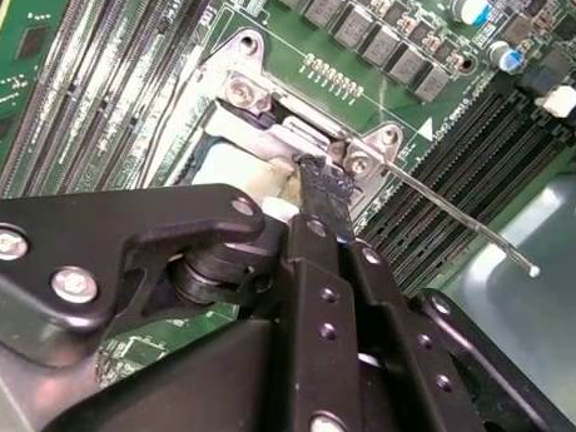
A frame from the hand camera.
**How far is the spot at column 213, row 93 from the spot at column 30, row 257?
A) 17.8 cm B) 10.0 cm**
B

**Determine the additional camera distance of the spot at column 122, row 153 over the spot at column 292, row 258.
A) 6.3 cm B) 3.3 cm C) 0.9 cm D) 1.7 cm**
A

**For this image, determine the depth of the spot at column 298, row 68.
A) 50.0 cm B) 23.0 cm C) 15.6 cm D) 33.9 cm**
C

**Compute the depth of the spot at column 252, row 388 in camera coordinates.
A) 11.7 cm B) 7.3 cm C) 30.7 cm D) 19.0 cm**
B

